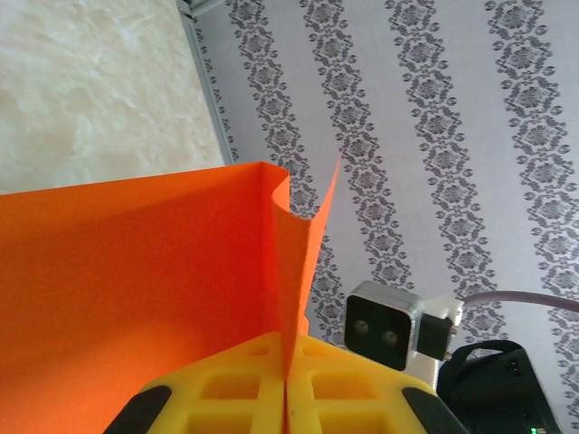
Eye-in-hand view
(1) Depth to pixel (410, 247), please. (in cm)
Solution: ~63.7 centimetres
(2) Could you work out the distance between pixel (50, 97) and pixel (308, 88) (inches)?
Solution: ~17.0 inches
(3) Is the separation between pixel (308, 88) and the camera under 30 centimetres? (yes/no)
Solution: no
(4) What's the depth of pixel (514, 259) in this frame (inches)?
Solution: ~22.9 inches
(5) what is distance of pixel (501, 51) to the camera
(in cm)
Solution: ~53.3 centimetres
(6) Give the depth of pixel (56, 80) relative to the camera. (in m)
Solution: ~0.331 metres
